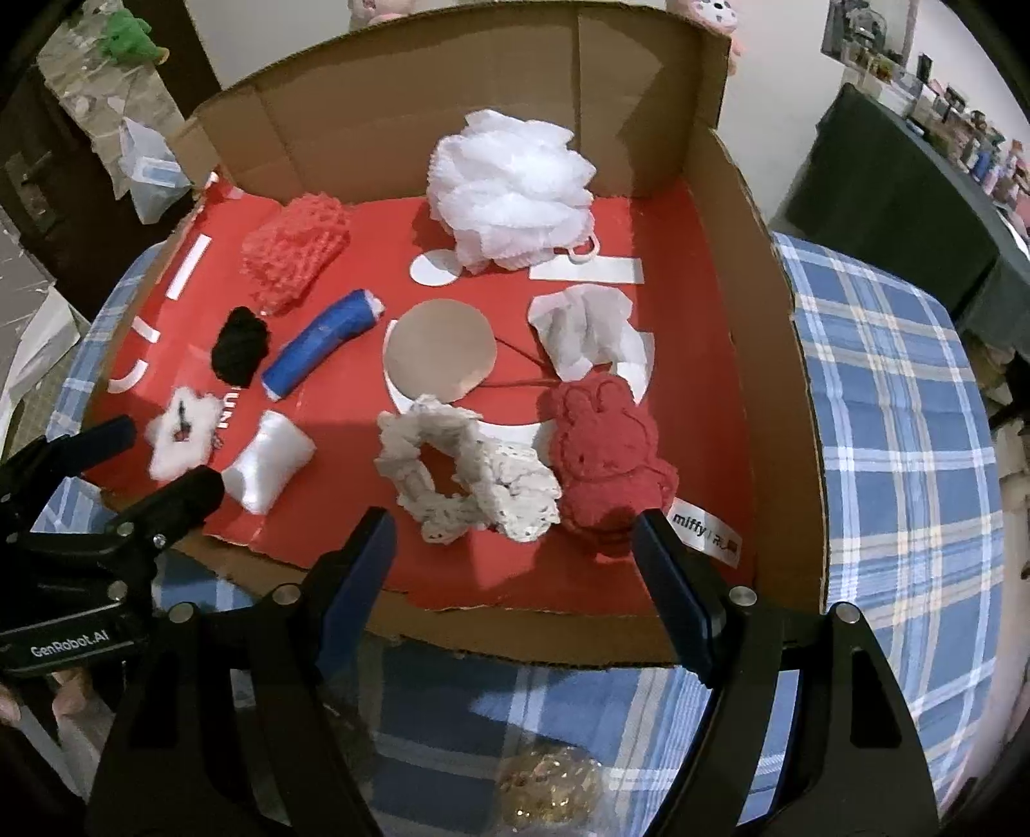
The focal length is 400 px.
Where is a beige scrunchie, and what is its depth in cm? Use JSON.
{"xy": [469, 469], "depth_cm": 14.4}
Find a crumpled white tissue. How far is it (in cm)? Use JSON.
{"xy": [582, 328], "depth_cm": 17.5}
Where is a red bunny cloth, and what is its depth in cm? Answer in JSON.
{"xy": [609, 451], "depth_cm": 13.5}
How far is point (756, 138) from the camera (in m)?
0.757
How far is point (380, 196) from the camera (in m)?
0.259
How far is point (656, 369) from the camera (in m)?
0.181
